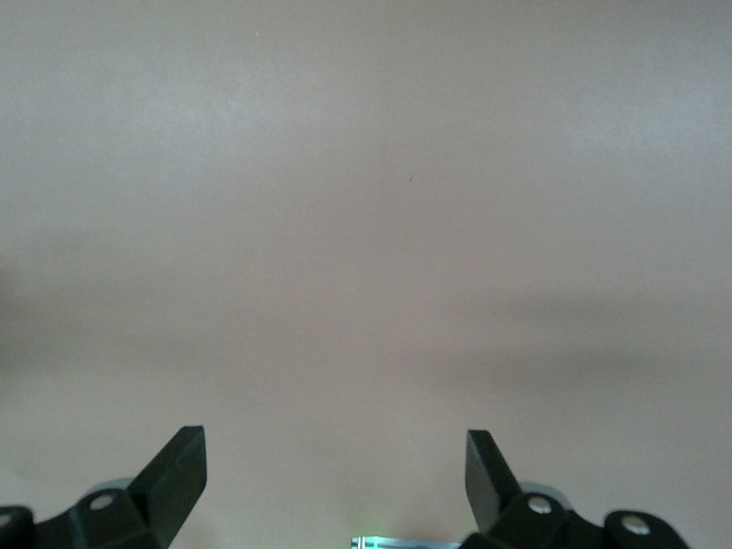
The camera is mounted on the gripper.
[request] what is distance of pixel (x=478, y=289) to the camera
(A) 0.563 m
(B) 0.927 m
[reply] (A)
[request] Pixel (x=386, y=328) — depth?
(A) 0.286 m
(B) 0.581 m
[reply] (B)
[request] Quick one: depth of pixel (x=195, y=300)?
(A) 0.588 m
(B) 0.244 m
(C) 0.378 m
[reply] (A)
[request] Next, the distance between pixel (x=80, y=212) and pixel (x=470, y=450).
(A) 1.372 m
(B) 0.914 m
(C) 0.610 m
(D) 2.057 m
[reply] (C)
